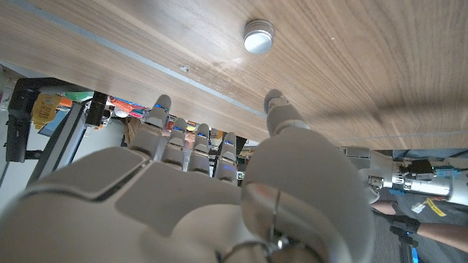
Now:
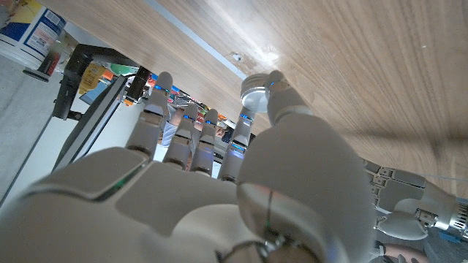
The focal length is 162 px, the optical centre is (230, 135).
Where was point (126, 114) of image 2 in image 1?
[97, 137]
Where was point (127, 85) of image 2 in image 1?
[86, 111]
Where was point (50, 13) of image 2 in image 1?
out of view
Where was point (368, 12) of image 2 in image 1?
[279, 17]
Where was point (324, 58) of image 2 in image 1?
[260, 58]
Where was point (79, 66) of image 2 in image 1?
[25, 102]
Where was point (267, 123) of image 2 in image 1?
[235, 120]
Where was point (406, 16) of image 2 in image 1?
[310, 17]
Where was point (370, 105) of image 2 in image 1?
[313, 90]
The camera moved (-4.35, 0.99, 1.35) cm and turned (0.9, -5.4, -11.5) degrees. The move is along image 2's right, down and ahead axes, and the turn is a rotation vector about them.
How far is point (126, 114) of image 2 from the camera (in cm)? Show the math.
In image 1: (97, 137)
Lens distortion: small
With the camera's turn undone = (97, 137) rotated by (-0.9, 5.4, 11.5) degrees = (123, 116)
Shift in x = 123 - 126 = -3 px, too small to triangulate
Estimated depth ≈ 197.4 cm
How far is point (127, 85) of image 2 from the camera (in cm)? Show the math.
In image 1: (86, 111)
Lens distortion: small
With the camera's turn undone = (86, 111) rotated by (-0.9, 5.4, 11.5) degrees = (118, 91)
Shift in x = 118 - 127 = -9 px, too small to triangulate
Estimated depth ≈ 59.1 cm
